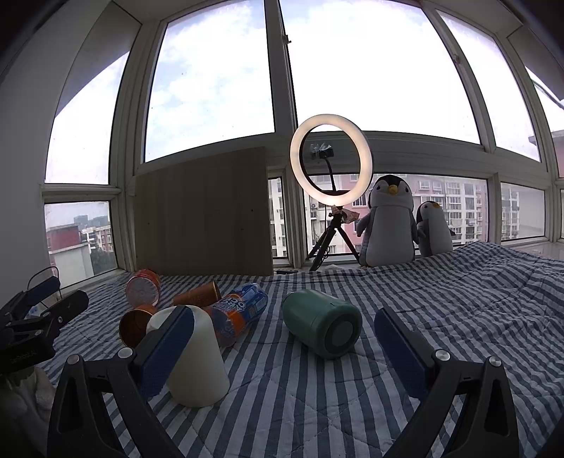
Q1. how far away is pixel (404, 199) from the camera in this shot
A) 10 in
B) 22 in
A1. B) 22 in

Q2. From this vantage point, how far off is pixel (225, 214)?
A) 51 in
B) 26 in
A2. B) 26 in

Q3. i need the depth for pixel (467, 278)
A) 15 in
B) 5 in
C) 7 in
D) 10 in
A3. A) 15 in

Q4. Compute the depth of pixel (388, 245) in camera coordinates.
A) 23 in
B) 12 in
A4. A) 23 in

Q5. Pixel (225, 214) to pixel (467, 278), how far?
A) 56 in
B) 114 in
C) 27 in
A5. C) 27 in

